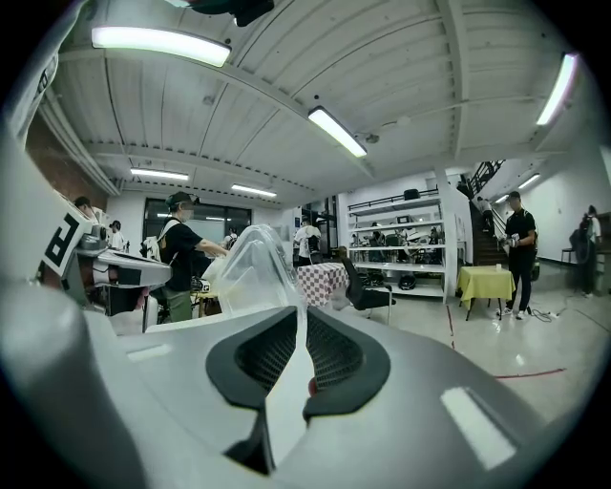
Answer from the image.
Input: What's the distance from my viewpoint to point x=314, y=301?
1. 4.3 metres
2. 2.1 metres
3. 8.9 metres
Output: 2
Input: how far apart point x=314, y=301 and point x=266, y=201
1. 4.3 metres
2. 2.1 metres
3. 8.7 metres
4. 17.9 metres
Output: 1
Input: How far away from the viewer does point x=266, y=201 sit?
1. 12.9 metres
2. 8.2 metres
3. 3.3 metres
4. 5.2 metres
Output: 4
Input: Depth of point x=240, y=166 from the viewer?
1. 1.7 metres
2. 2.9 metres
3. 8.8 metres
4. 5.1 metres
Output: 2
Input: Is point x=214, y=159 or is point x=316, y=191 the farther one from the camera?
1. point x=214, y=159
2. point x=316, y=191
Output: 2
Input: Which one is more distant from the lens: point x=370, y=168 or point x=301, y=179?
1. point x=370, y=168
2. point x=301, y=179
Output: 2
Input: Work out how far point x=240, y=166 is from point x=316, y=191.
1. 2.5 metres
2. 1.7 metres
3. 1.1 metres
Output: 1
